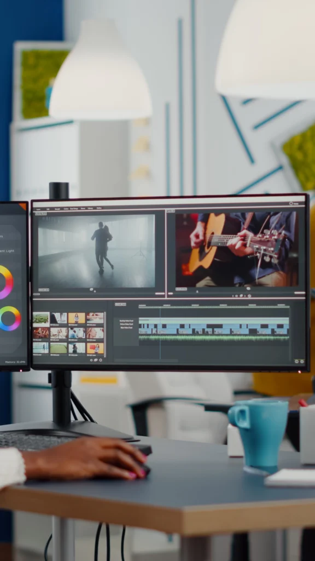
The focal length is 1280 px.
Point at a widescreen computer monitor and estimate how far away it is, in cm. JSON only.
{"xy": [170, 283], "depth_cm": 243.6}
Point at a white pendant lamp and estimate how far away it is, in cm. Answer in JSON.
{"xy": [99, 79], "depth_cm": 368.4}
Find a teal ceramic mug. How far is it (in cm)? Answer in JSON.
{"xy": [261, 429], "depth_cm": 214.0}
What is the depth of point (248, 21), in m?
2.843
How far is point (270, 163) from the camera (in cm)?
503.4
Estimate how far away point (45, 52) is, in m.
5.497
